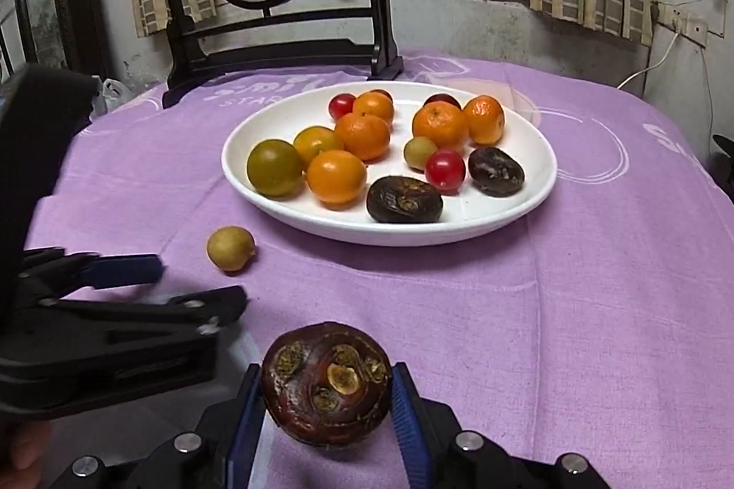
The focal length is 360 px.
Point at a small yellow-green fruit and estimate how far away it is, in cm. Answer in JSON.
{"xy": [231, 249], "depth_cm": 19.9}
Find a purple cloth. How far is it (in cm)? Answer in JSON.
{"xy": [599, 339], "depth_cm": 14.6}
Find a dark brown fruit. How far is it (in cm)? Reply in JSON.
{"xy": [326, 382], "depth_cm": 10.3}
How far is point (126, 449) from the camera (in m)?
0.139
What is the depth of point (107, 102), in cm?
96.3
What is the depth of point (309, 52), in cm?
44.2
